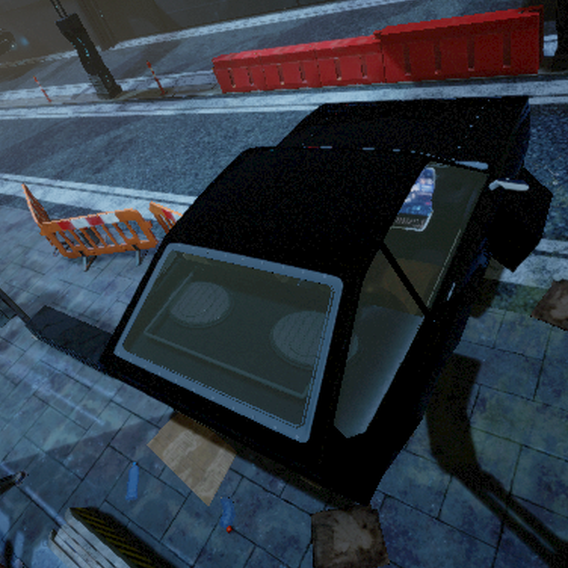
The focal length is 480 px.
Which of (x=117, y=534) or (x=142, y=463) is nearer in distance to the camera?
(x=117, y=534)

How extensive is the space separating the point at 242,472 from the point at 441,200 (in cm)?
310

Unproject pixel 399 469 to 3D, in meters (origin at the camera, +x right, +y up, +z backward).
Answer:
(0.96, -1.55, -4.43)

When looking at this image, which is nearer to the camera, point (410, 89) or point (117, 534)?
point (117, 534)

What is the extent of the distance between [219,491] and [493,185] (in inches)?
142

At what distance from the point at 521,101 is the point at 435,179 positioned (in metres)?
1.29

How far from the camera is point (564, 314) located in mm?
4883

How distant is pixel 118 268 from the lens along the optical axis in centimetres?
773

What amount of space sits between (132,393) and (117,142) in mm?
7637

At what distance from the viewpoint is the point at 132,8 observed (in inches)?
675

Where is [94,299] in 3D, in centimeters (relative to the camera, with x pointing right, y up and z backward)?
(-295, -22, -736)

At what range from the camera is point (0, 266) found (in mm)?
8995

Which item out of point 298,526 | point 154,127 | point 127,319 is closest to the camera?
point 127,319

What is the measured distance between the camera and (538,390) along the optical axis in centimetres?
452

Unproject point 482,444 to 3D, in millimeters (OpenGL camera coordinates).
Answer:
(1636, -1308, -4365)

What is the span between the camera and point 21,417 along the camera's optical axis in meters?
6.17

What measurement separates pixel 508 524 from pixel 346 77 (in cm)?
799

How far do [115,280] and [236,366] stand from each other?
194 inches

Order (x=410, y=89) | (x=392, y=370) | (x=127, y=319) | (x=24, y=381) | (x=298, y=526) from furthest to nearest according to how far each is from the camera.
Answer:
(x=410, y=89)
(x=24, y=381)
(x=298, y=526)
(x=127, y=319)
(x=392, y=370)

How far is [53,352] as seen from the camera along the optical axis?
6.83m

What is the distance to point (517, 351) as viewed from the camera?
4.80 metres

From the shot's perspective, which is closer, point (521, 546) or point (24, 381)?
point (521, 546)

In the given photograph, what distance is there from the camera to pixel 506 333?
16.3ft
